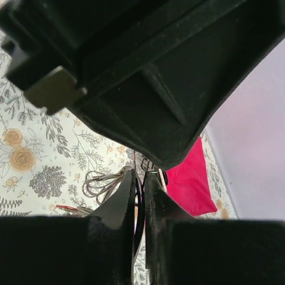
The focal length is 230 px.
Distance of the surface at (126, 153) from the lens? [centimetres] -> Maybe 52.9 centimetres.
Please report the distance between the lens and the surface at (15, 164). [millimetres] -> I'd say 384 millimetres.
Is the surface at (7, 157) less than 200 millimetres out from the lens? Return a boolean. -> False
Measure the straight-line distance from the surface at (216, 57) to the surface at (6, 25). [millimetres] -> ~61 millimetres
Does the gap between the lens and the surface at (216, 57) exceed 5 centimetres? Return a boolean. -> True
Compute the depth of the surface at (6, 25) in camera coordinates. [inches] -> I'd estimate 1.6 inches.
